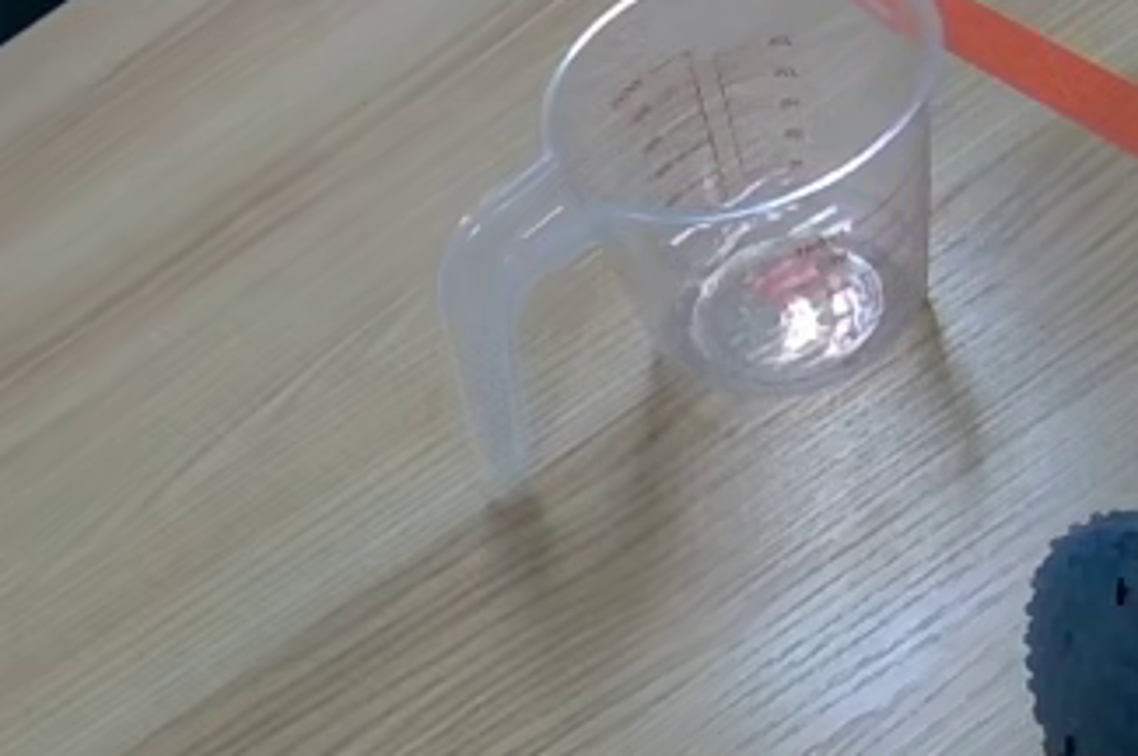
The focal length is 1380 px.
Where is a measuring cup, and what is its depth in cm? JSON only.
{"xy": [737, 117], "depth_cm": 37.1}
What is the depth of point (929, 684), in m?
0.31
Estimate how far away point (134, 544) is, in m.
0.43
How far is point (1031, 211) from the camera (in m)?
0.38
